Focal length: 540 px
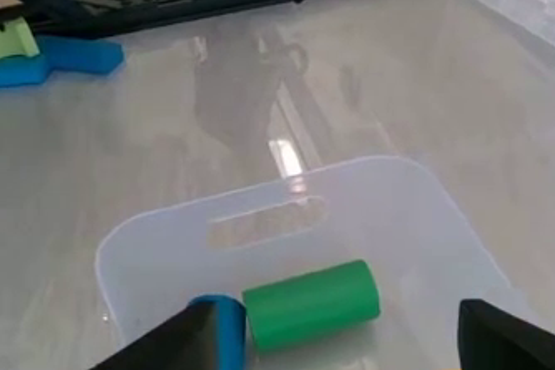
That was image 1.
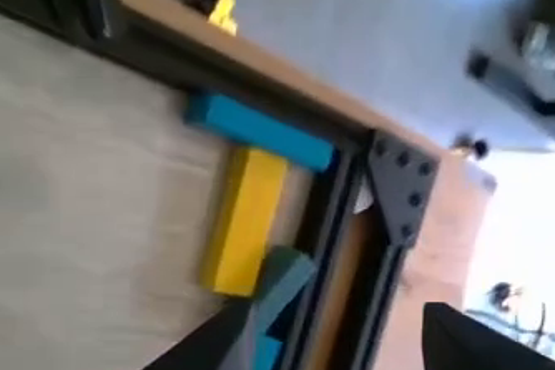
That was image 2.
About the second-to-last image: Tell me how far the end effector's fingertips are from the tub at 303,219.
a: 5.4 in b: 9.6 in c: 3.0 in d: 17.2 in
a
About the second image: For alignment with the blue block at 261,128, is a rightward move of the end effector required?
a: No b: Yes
a
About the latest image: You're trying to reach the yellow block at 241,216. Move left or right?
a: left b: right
a
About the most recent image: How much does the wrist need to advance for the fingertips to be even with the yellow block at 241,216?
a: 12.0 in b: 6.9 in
b
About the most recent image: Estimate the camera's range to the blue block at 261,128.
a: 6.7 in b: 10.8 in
b
